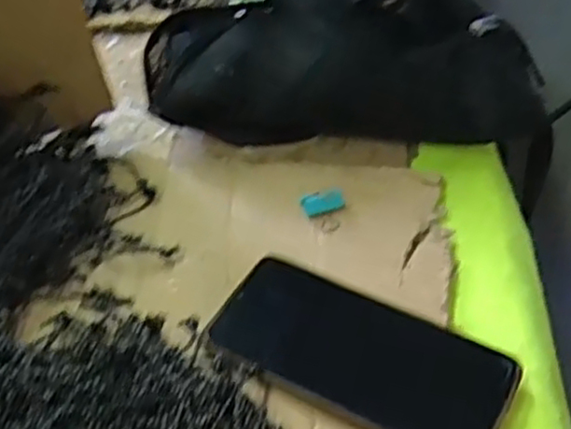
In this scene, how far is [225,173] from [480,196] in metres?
0.177

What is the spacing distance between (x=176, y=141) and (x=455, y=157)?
20.3 cm

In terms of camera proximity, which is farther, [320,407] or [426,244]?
[426,244]

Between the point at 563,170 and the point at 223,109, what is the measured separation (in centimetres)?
144.4

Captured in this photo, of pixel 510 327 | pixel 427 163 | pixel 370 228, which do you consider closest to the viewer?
pixel 510 327

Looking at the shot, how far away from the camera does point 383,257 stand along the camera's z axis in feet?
1.459

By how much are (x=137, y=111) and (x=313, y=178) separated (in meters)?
0.164

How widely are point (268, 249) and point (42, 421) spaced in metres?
0.165

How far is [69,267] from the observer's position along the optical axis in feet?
1.464

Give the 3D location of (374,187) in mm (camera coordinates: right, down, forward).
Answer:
(61, -18, 488)

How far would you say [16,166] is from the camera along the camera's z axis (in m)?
0.453

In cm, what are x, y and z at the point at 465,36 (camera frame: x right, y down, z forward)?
(12.1, -11.8, 48.3)

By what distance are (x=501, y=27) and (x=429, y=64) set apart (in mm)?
54

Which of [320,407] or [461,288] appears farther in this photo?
[461,288]

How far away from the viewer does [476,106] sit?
0.486 m

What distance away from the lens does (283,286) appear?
1.375 ft

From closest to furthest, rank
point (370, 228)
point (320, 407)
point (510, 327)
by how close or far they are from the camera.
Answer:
point (320, 407)
point (510, 327)
point (370, 228)

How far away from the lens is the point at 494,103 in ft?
1.589

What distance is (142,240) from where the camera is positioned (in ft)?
1.513

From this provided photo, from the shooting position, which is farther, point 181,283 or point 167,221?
point 167,221

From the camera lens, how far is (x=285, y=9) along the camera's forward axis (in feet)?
1.567

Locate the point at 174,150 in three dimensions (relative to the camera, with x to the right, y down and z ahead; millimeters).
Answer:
(-80, -47, 532)

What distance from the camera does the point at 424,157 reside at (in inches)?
20.29
